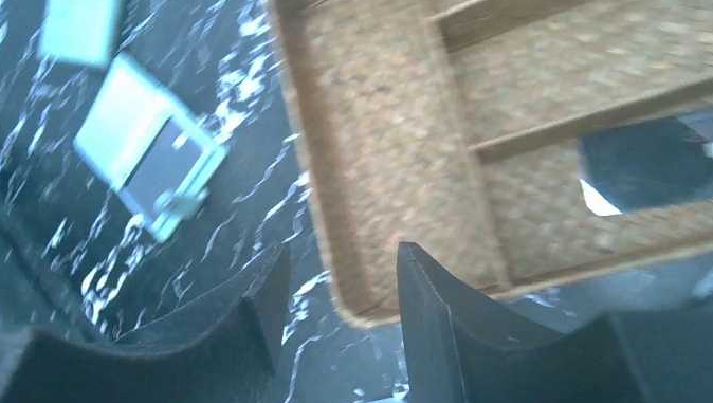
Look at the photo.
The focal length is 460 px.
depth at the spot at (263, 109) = 38.5 cm
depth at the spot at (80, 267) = 44.9 cm
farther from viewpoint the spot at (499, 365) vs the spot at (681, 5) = the spot at (681, 5)
